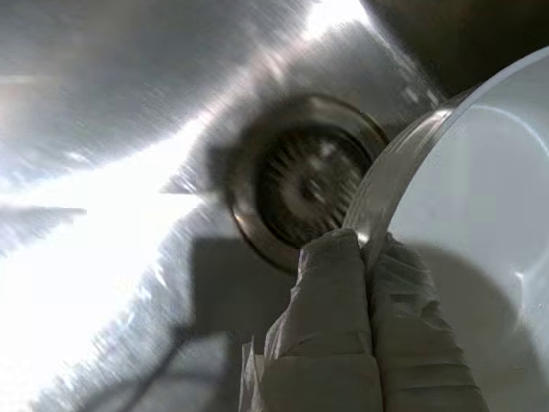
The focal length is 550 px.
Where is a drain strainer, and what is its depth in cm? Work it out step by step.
Location: (314, 143)
Opposite edges: (254, 247), (337, 100)
Size in the image = sqrt((337 - 254)^2 + (247 - 100)^2) = 169 px
True size: about 11.0 cm
Depth = focal length * true size / size in the image = 550 * 11.0 / 169 = 35.8 cm
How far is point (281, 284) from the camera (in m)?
0.364
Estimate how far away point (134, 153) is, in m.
0.334
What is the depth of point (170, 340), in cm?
35.0
